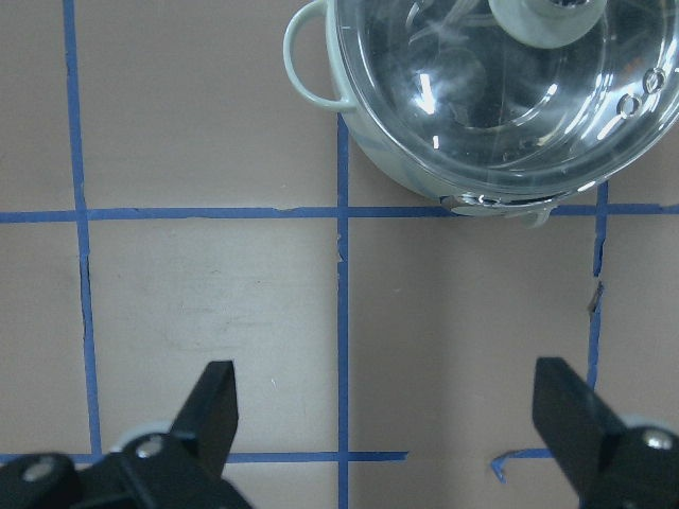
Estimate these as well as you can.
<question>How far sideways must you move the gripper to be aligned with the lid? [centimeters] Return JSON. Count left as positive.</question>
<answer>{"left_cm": -9.7}</answer>
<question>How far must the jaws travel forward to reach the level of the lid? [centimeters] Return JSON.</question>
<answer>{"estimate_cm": 24.1}</answer>
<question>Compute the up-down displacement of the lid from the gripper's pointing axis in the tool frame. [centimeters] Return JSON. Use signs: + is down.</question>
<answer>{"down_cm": -9.6}</answer>
